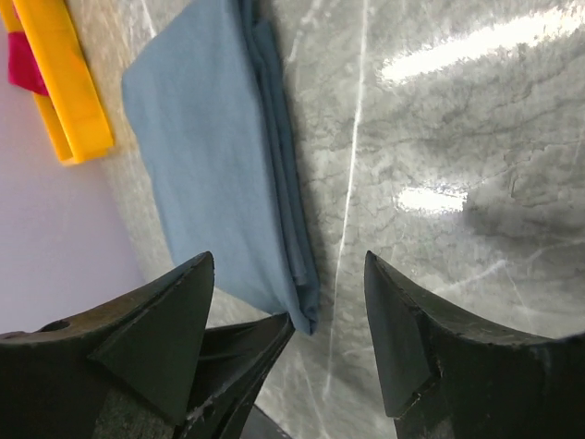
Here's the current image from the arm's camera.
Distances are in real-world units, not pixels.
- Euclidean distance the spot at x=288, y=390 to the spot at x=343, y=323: 0.16 metres
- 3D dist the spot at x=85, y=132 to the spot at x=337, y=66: 0.51 metres
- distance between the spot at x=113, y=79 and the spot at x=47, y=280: 0.48 metres
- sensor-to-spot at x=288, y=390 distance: 0.36 metres
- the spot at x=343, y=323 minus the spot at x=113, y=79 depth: -0.23 metres
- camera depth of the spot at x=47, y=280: 0.74 metres
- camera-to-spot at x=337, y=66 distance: 0.17 metres
